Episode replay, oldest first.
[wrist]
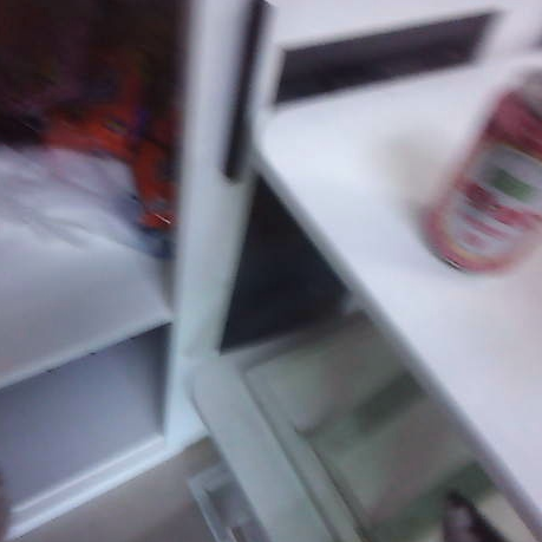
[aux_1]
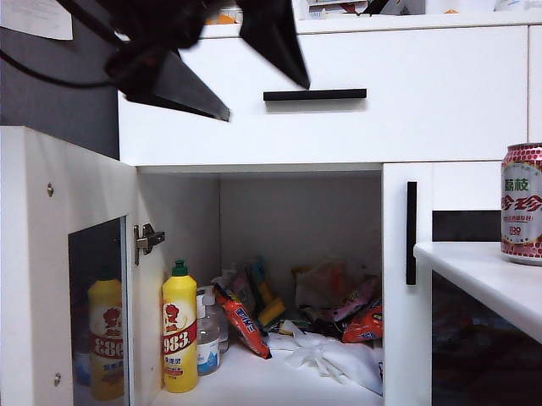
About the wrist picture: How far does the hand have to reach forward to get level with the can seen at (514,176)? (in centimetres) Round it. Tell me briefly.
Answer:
22cm ahead.
